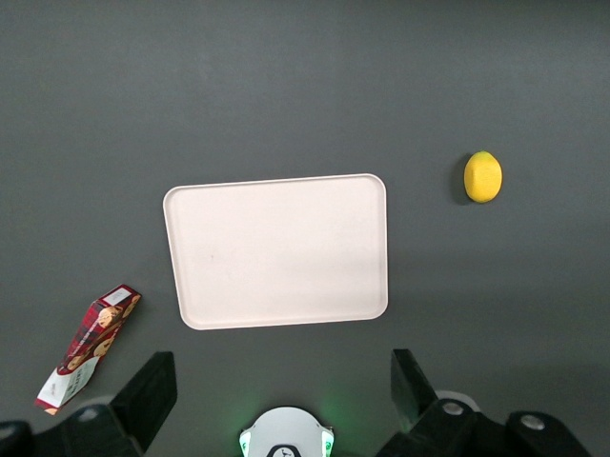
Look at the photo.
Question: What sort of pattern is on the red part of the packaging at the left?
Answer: A dark plaid or checked pattern

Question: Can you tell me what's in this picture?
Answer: A pale tray lies on a dark grey surface with a yellow lemon-like object to its right, a red cookie box to its left, and parts of a robot gripper along the bottom edge.

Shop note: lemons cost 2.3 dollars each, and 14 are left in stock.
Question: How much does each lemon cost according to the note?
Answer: 2.3 dollars

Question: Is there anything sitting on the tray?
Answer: No, it's empty.

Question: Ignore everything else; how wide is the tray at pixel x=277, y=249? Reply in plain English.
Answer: 26.1 centimeters or so.

